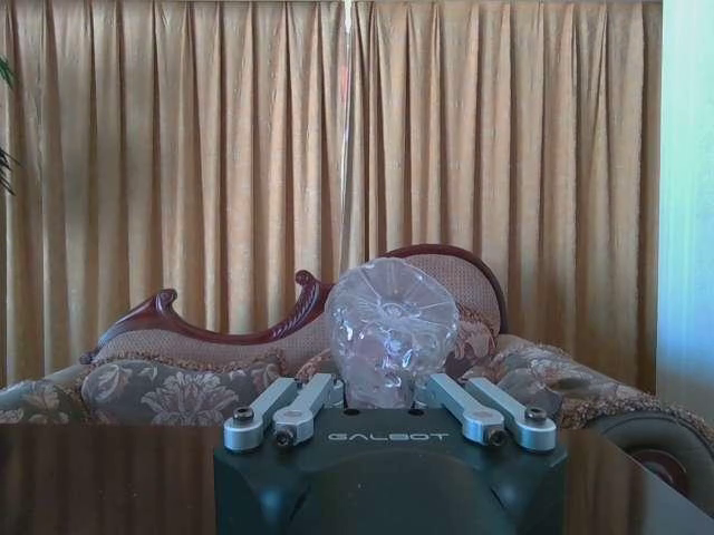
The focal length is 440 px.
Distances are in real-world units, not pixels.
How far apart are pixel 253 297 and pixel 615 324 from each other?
192.5cm

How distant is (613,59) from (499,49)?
2.013ft

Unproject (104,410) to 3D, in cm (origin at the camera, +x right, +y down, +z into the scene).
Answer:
(-82.1, 46.7, 143.3)

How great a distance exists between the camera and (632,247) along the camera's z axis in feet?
7.476

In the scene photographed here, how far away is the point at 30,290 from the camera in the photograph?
7.498 ft

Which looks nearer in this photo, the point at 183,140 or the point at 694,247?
the point at 694,247

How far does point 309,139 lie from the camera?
224.9 centimetres

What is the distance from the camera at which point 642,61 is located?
226.6 cm

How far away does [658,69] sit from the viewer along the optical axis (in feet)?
7.385

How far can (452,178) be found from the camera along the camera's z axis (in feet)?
7.588

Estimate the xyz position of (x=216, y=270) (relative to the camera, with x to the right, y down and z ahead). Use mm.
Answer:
(-707, 1, 2282)

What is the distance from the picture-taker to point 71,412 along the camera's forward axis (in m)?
1.411

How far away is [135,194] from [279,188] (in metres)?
0.762

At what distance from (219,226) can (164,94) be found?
74.8 cm

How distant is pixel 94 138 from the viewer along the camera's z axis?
2261 millimetres

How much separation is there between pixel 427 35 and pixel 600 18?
91.9 cm

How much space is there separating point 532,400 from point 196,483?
0.743 metres

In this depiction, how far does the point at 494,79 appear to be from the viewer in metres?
2.288

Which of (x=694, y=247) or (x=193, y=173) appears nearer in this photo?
(x=694, y=247)

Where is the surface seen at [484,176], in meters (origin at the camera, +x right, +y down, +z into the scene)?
(0.702, -0.496, 2.307)
